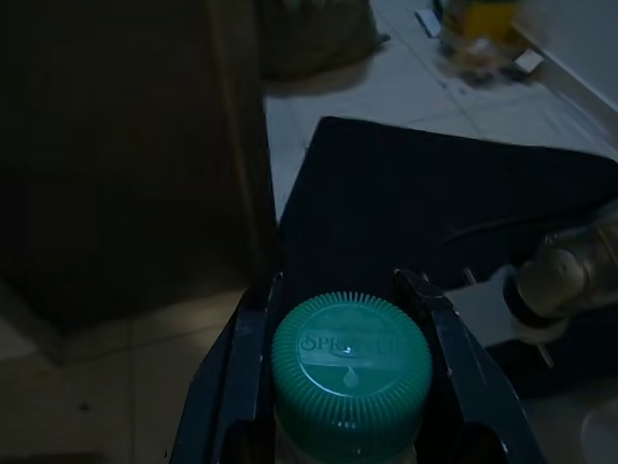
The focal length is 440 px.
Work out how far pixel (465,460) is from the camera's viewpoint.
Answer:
6.8 centimeters.
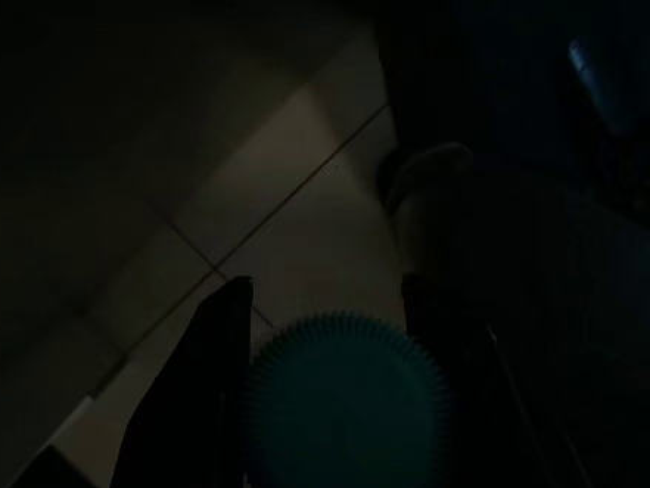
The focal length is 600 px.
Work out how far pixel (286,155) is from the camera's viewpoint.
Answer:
62.5 centimeters.
